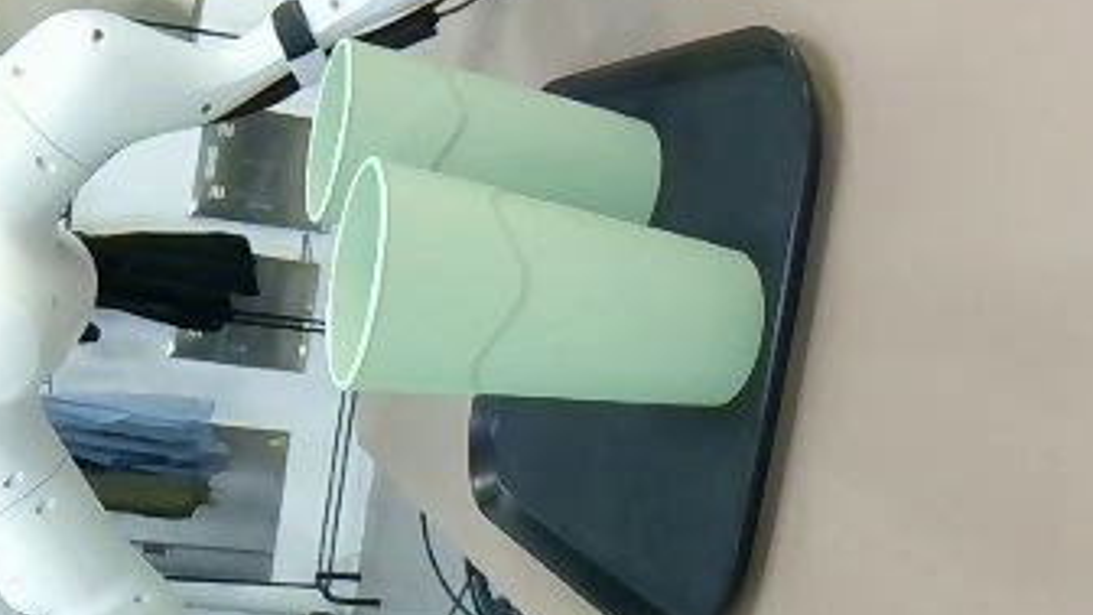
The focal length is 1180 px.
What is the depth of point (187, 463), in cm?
414.8
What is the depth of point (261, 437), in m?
4.335
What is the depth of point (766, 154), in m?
0.458
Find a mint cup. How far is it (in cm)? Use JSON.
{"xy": [418, 112], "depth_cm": 49.3}
